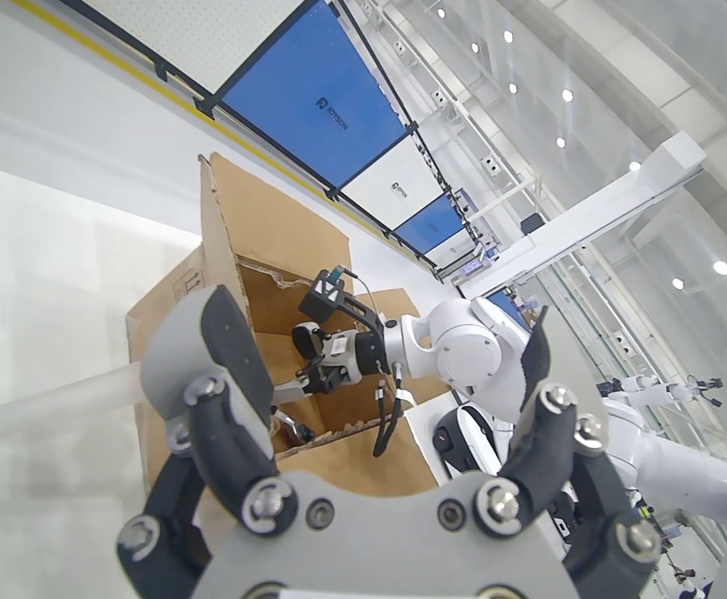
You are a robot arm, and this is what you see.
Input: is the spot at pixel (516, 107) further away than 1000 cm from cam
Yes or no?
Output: no
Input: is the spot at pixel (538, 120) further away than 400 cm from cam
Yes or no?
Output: yes
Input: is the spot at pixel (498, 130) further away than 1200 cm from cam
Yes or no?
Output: no
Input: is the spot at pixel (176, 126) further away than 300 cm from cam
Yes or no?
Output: no
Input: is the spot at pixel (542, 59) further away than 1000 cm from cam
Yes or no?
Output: no
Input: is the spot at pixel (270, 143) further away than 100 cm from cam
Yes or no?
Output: yes
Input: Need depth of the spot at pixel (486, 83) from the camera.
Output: 747 cm
